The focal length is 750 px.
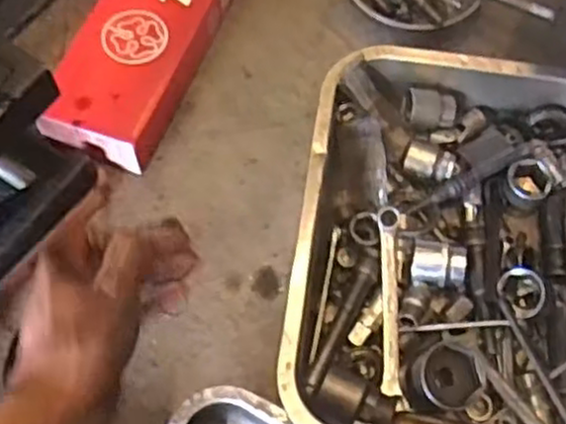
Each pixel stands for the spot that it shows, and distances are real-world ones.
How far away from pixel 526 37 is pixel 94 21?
0.428m

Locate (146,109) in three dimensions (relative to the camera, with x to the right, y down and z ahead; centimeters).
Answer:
(-11.8, -8.9, 67.0)

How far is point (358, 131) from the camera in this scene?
0.646m

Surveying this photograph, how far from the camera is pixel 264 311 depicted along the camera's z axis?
0.632m

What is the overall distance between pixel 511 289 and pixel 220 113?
31.8 cm

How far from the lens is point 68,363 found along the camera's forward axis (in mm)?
373

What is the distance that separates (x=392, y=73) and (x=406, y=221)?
0.470 ft

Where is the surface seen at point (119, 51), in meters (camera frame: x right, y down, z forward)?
(-0.147, -0.144, 0.696)

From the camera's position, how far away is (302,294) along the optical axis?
1.869ft

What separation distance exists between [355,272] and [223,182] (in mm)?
157

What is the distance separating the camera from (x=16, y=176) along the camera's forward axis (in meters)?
0.660

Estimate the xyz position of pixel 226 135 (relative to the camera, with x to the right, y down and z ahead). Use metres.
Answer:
(-0.052, -0.071, 0.716)

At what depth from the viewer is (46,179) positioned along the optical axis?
0.665 meters

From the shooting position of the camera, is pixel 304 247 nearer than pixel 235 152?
Yes

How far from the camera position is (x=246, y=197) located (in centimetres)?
68.5

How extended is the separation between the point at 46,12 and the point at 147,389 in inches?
16.00

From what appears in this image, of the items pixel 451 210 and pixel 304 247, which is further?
pixel 451 210

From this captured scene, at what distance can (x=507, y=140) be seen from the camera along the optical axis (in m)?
0.661

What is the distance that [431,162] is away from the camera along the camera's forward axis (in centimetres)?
65.9

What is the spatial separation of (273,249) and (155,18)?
0.246m
